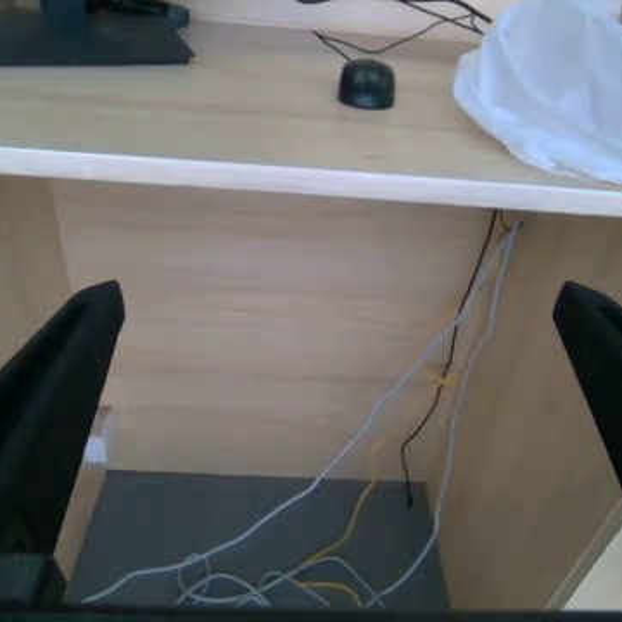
- the black mouse est. width (m): 0.048
- closer one (the bag, the black mouse): bag
- spatial distance the black mouse near (365, 92) to the bag near (607, 109) (m): 0.201
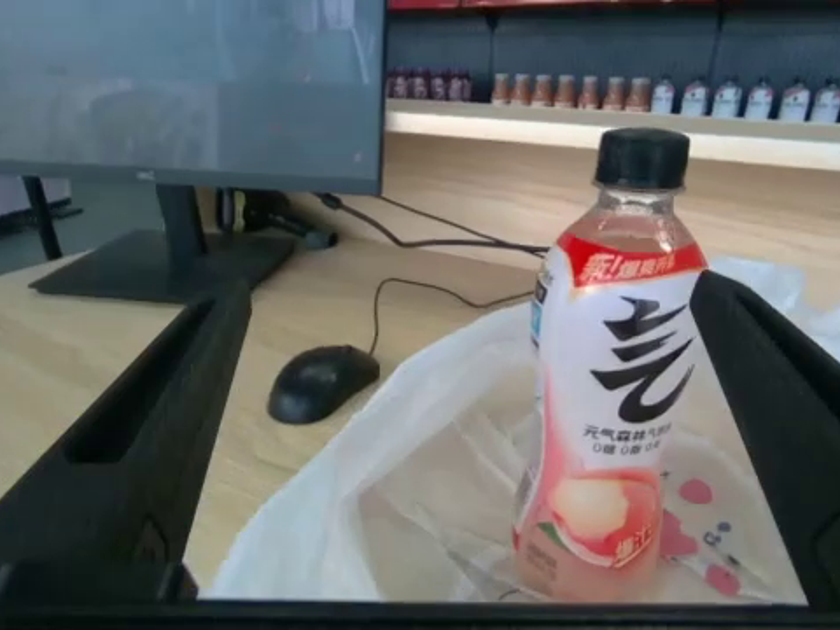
- the black cap near (643, 154) est. width (m): 0.019
- spatial distance the bottle near (616, 338) to the black cap near (643, 154) (m): 0.058
